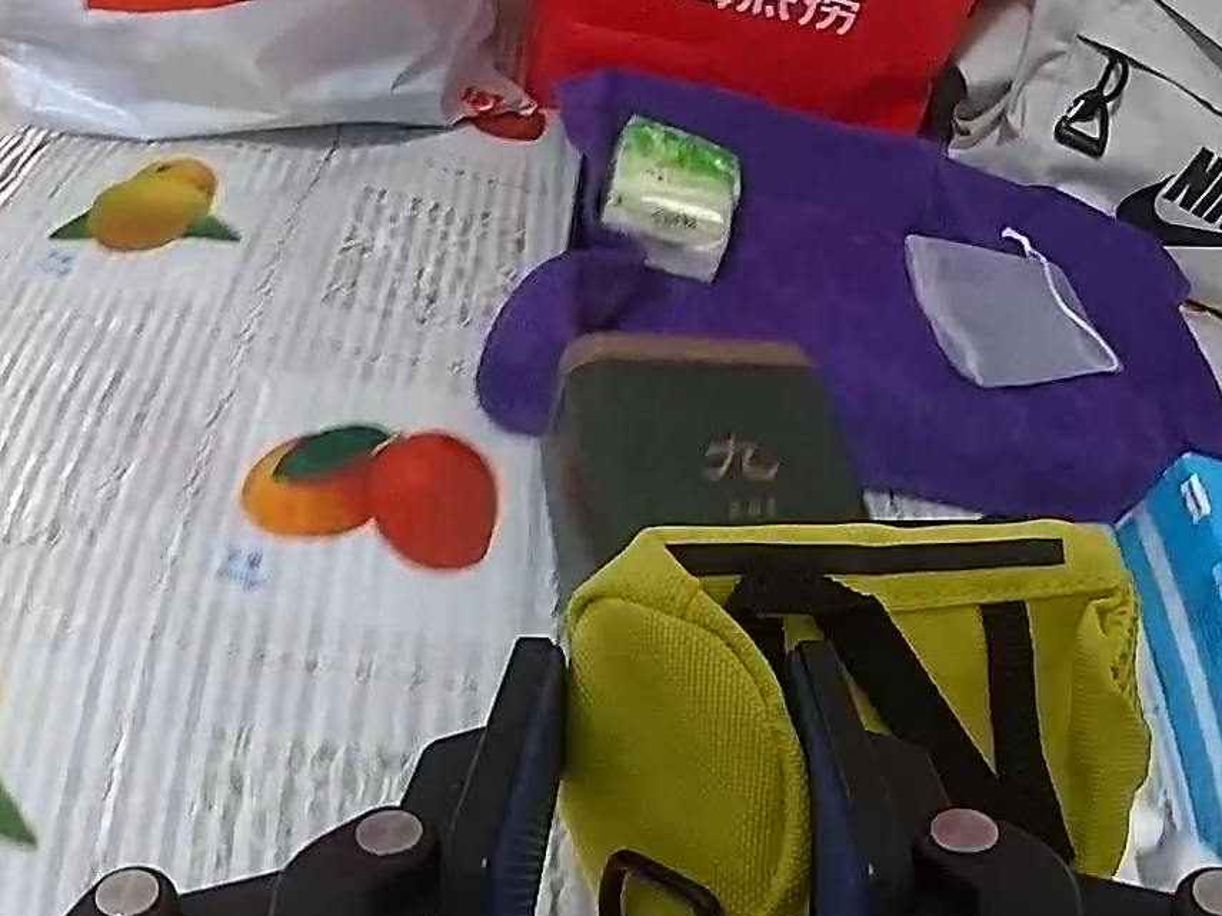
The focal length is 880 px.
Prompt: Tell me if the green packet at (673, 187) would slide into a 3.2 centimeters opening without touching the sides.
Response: no

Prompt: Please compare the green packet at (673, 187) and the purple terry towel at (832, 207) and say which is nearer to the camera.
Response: the green packet

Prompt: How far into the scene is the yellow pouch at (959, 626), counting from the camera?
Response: 12.4 centimeters

